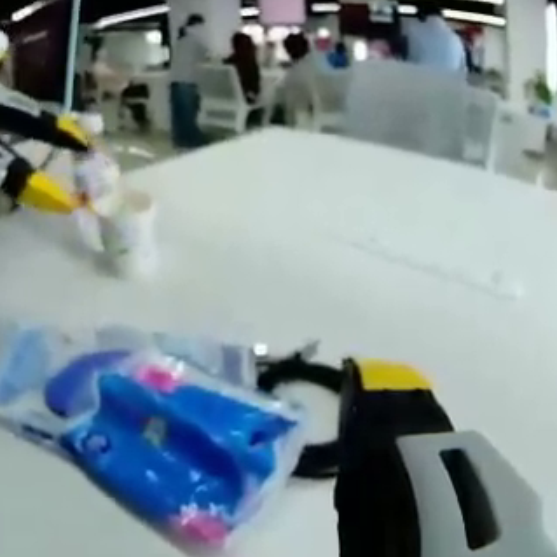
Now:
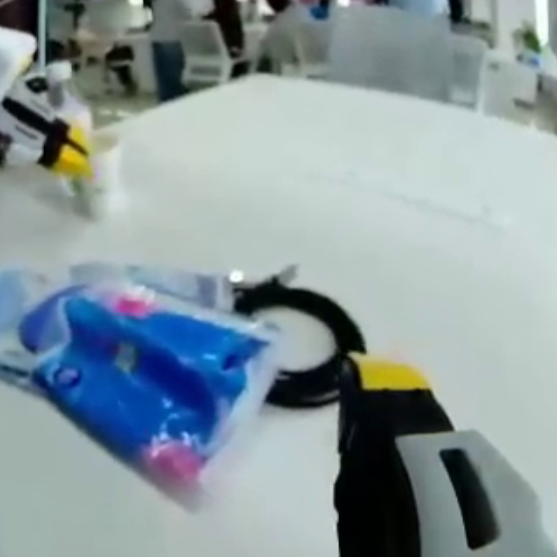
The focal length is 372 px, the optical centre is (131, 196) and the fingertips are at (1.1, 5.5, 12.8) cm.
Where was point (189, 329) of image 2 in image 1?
[217, 404]
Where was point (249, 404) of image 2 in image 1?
[276, 481]
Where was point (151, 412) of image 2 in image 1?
[180, 483]
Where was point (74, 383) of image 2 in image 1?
[102, 450]
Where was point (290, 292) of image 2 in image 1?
[311, 367]
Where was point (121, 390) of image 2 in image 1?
[150, 460]
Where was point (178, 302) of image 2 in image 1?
[207, 378]
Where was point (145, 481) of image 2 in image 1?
[174, 546]
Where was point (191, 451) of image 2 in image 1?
[217, 520]
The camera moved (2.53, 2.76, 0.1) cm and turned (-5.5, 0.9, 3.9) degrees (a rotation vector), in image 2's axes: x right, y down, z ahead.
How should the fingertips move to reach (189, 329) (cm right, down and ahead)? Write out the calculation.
In image 1: (217, 404)
Lens distortion: too large to triangulate
Depth by eye ≈ 22.2 cm
Right of the camera ≈ 3.6 cm
Down from the camera ≈ 8.4 cm
From the fingertips = (right, down, depth) − fingertips = (3.6, 8.4, 22.2) − (1.1, 5.5, 12.8) = (2.5, 2.9, 9.4) cm
Between the fingers? no
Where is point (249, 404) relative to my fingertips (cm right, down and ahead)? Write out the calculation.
In image 1: (276, 481)
Lens distortion: too large to triangulate
Depth by eye ≈ 15.7 cm
Right of the camera ≈ 5.9 cm
Down from the camera ≈ 10.4 cm
From the fingertips = (right, down, depth) − fingertips = (5.9, 10.4, 15.7) − (1.1, 5.5, 12.8) = (4.8, 4.9, 2.9) cm
Between the fingers? no
